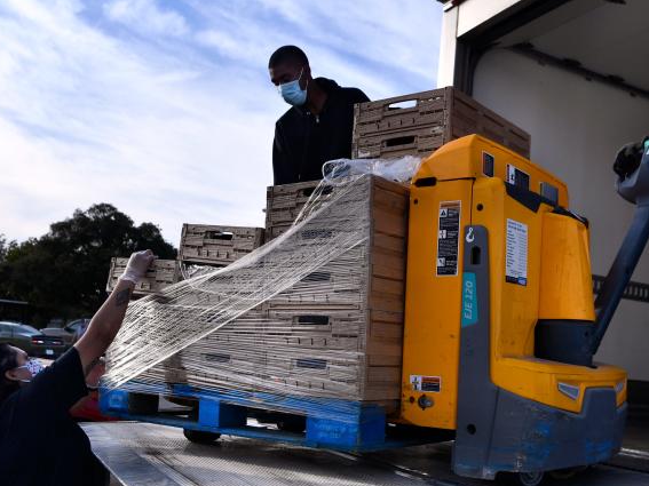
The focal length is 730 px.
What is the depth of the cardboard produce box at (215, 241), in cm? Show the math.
Endpoints: (180, 240), (262, 244)
Physical span ≈ 37.0 cm
Span in pixels = √((262 − 180)² + (244 − 240)²) = 82 px
Distance = focal length × physical span / span in pixels = 730 × 37.0 / 82 = 329.4 cm
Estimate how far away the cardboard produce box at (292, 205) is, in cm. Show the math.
Endpoints: (306, 181), (266, 241)
Physical span ≈ 32.7 cm
Span in pixels = √((306 − 266)² + (241 − 181)²) = 72 px
Distance = focal length × physical span / span in pixels = 730 × 32.7 / 72 = 331.5 cm
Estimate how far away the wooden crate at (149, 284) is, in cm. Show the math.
Endpoints: (107, 275), (180, 275)
Physical span ≈ 33.4 cm
Span in pixels = 180 − 107 = 73 px
Distance = focal length × physical span / span in pixels = 730 × 33.4 / 73 = 334.0 cm
